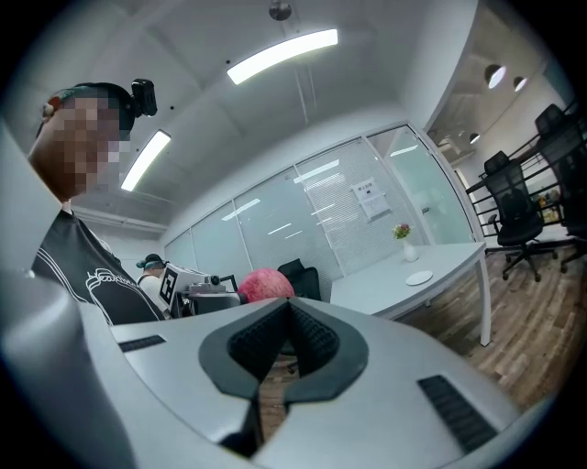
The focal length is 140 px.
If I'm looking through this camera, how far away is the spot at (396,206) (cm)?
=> 149.2 cm
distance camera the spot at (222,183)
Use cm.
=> 222.8 cm
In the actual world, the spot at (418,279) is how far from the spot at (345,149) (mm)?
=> 1849 mm
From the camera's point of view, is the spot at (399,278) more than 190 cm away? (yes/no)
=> no
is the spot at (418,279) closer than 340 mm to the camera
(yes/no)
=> no
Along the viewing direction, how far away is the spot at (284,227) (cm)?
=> 183.2 cm
